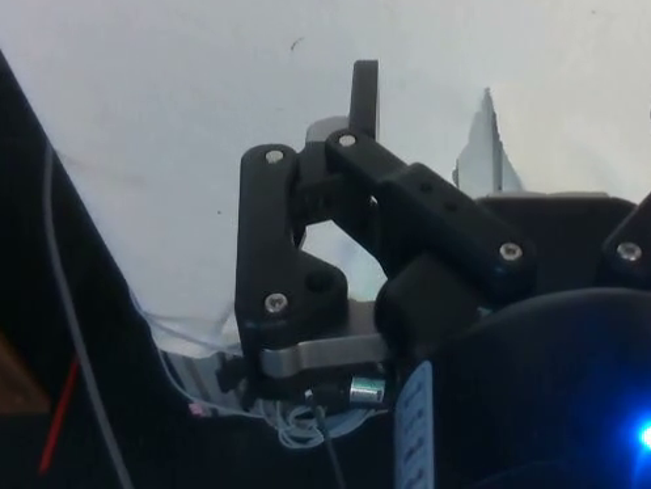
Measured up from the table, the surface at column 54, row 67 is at 0.0 centimeters.
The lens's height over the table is 50.9 centimeters.
